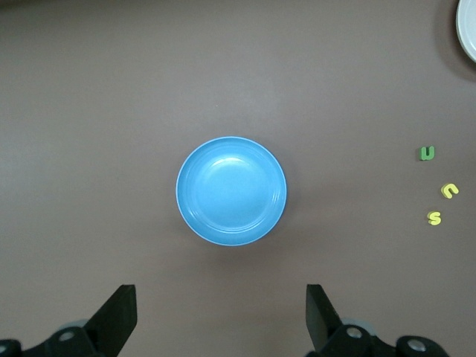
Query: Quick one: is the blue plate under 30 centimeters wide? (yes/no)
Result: yes
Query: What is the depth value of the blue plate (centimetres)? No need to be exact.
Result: 53
